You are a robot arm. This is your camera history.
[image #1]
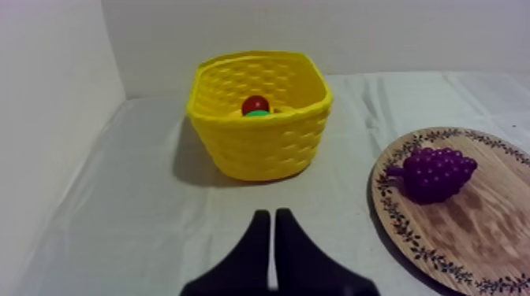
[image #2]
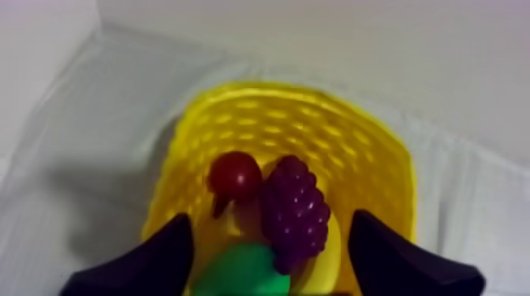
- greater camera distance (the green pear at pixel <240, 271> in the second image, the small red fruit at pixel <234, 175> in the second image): the small red fruit
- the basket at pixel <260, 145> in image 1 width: 17.6 cm
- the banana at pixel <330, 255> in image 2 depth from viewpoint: 27.8 cm
